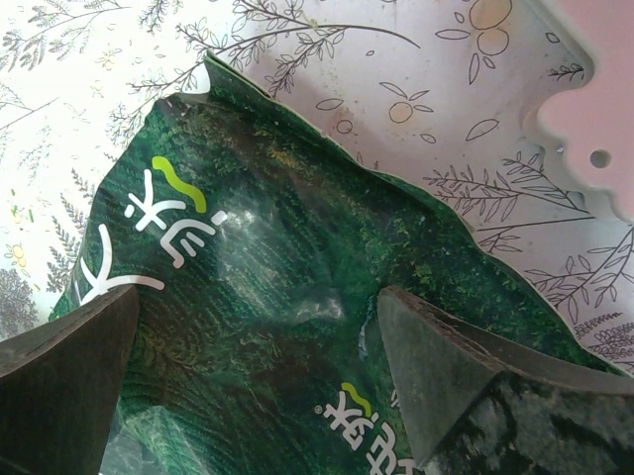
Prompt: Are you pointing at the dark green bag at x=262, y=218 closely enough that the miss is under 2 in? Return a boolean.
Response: true

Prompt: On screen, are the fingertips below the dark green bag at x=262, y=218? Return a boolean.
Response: true

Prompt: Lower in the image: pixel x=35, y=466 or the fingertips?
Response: pixel x=35, y=466

